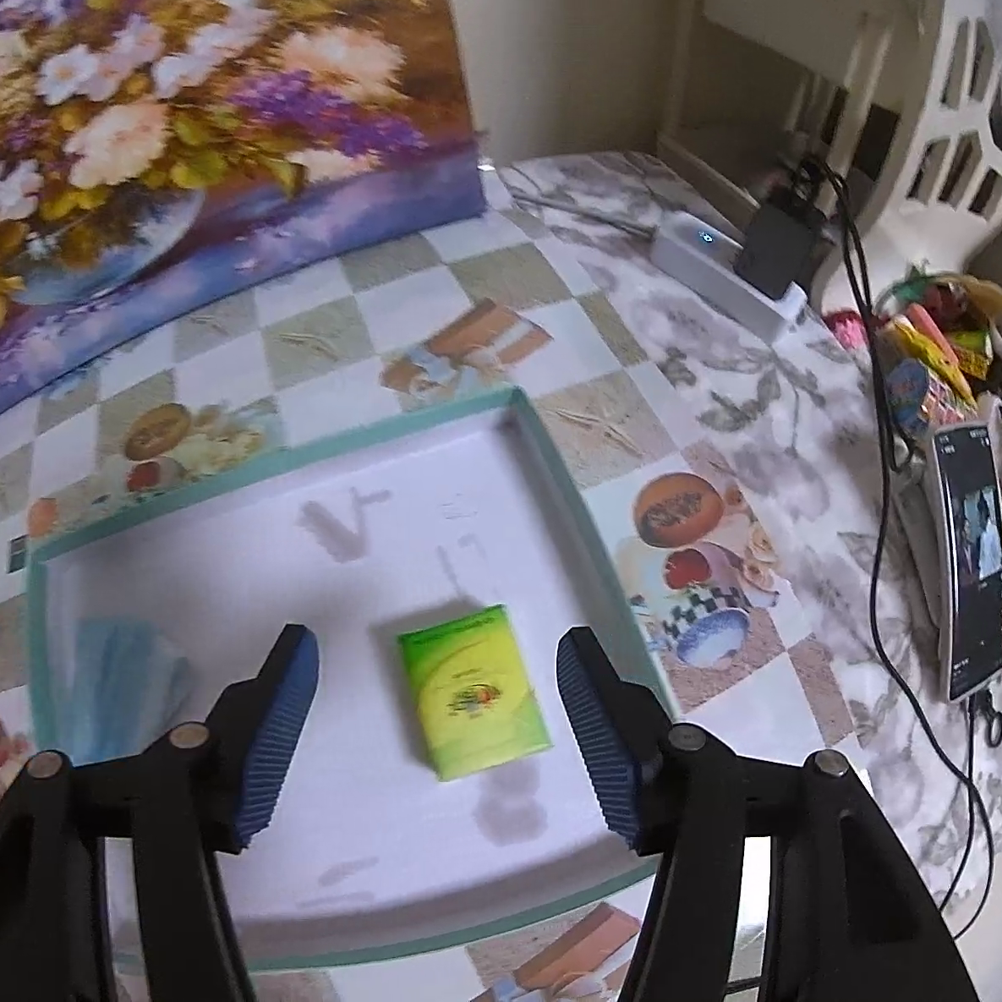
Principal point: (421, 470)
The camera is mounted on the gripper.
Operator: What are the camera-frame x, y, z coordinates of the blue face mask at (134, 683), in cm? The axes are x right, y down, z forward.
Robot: -13.9, 8.7, 20.3
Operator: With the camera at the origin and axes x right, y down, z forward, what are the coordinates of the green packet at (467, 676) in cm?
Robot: 1.4, 7.0, 19.5
